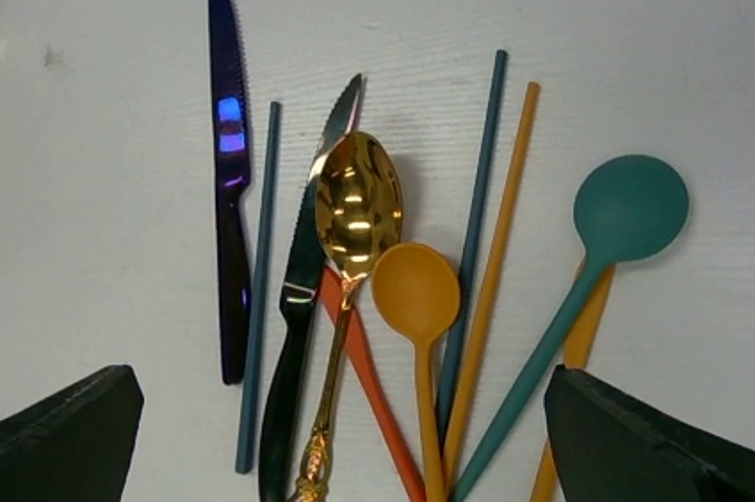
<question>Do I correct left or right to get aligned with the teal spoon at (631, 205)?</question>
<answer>right</answer>
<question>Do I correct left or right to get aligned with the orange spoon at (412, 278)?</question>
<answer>right</answer>
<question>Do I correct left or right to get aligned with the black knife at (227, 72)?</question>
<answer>left</answer>
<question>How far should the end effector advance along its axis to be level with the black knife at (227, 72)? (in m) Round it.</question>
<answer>0.23 m</answer>
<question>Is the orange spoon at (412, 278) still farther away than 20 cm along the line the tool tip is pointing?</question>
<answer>no</answer>
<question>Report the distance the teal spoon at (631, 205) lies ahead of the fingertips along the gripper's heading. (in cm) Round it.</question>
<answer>12 cm</answer>
